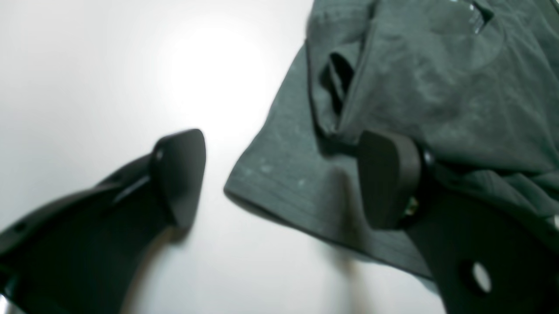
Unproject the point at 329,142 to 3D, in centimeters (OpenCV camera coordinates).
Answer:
(2.5, -0.9, 13.2)

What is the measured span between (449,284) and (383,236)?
0.066m

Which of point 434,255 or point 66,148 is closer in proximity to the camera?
point 434,255

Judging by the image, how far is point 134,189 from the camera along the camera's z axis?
6.6cm

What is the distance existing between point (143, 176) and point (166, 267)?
5.4cm

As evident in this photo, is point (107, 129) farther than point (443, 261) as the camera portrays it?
Yes

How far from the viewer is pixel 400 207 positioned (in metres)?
0.074

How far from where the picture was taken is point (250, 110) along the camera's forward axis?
12.7 cm

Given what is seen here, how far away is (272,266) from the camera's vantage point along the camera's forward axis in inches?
4.53

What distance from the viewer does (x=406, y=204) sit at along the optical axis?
7.3 centimetres

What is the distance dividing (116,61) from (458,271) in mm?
156

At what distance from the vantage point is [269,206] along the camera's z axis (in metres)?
0.115

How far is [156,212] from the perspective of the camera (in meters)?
0.075

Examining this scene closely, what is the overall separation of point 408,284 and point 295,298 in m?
0.068

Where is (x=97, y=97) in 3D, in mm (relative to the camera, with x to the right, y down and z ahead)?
(-85, -28, 107)

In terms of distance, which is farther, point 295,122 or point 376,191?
point 295,122

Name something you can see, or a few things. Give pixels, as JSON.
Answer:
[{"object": "t-shirt", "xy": [393, 87]}]

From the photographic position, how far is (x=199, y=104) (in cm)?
12.0
